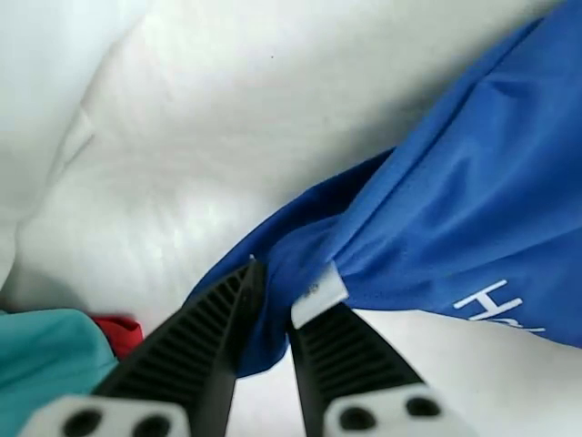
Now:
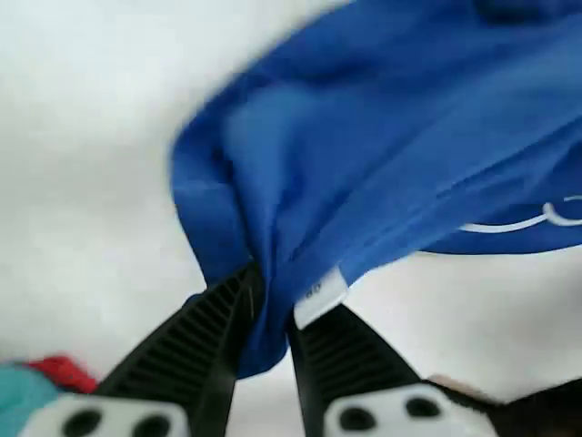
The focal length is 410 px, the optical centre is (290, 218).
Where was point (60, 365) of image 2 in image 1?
[128, 325]
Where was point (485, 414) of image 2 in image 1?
out of view
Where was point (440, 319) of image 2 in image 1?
[526, 409]
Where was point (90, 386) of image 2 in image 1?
hidden
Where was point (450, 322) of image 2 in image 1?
[532, 416]
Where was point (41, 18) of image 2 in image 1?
out of view
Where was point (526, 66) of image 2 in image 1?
out of view
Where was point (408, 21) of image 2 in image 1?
out of view
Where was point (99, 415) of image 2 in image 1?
on the gripper
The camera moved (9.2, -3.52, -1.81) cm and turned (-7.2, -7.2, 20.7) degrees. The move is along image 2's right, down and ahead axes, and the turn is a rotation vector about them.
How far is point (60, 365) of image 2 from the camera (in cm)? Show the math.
Match in image 1: (128, 325)
Lens distortion: small
Corrected for the turn = (128, 325) rotated by (7.2, 7.2, -20.7) degrees = (224, 308)
Shift in x = 224 − 60 = 164 px
Pixels from centre = 224 − 290 = -66 px
Depth = (focal length × move right − pixels from centre × move ahead) / shift = (410 × 9.2 − (-66) × (-1.81)) / 164 = (3772 − 119.46) / 164 = 3652.54 / 164 = 22.3 cm
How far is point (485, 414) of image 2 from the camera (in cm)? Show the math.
Match in image 1: out of view, so can't triangulate
Estimated depth ≈ 25.9 cm
